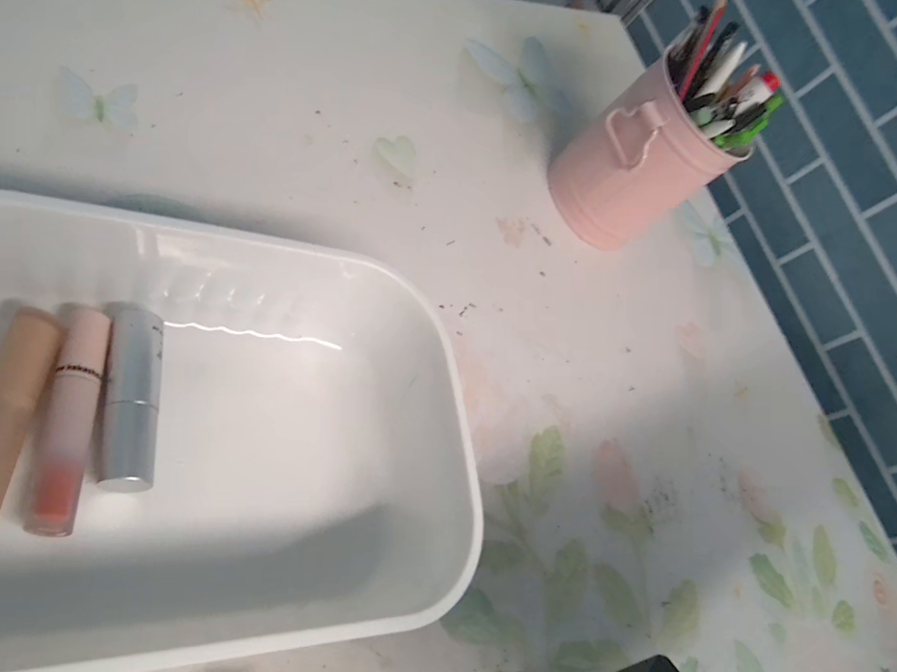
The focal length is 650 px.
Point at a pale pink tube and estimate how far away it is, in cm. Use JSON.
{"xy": [63, 450], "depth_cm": 26.5}
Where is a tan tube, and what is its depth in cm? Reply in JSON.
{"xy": [30, 345], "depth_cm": 27.2}
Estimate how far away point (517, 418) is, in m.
0.420
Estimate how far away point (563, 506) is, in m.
0.413
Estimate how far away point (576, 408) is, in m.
0.451
